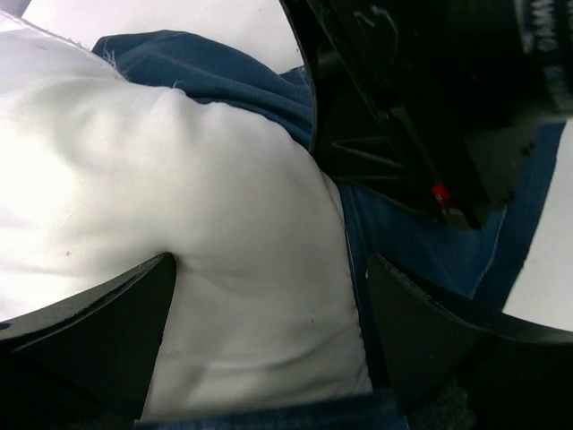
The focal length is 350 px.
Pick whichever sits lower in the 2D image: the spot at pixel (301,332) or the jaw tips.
the spot at pixel (301,332)
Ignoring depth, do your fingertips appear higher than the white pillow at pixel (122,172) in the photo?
no
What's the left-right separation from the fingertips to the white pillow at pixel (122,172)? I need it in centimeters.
6.0 cm to the left
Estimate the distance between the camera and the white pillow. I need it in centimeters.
14.0 cm
